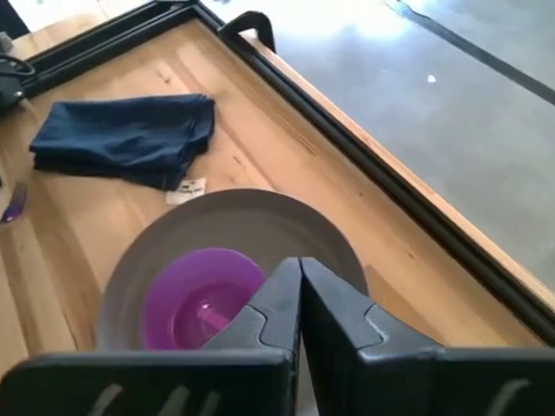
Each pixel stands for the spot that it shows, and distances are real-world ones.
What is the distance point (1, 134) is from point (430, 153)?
1479mm

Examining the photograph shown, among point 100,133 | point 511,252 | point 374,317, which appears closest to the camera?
point 374,317

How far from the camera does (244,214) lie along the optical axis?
42.9cm

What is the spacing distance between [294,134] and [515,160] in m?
1.385

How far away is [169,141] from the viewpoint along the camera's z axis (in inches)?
19.69

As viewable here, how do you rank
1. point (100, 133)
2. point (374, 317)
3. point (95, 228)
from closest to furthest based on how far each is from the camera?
1. point (374, 317)
2. point (95, 228)
3. point (100, 133)

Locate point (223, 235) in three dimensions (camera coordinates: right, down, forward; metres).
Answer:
(-0.060, 0.030, 0.417)

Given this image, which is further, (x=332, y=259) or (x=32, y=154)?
(x=32, y=154)

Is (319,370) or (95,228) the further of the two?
(95,228)

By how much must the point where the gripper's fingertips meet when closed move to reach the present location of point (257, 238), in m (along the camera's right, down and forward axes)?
(-0.029, 0.014, 0.303)

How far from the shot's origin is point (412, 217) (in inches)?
16.53

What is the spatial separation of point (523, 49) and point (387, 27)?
0.667 m

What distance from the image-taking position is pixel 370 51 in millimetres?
1969

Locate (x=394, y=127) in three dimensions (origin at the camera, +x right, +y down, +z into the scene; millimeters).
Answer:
(516, -354, 1675)

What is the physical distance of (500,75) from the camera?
1.782 metres

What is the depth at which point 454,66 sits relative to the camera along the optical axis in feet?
6.063

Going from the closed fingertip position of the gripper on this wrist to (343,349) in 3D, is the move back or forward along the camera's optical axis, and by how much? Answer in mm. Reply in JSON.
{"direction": "back", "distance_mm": 45}

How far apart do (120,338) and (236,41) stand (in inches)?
18.61

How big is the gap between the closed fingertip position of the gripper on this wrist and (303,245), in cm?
29.7

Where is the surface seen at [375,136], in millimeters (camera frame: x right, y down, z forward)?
(425, -310, 1656)

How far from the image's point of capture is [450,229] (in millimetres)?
398

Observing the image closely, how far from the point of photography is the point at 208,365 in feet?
0.114

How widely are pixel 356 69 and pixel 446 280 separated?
1721mm

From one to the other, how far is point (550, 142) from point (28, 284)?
183.6 centimetres

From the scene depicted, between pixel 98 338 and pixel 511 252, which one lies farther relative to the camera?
pixel 511 252

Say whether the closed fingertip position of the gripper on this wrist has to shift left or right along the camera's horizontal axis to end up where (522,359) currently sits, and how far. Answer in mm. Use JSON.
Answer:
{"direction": "right", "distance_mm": 16}

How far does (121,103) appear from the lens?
0.545 meters
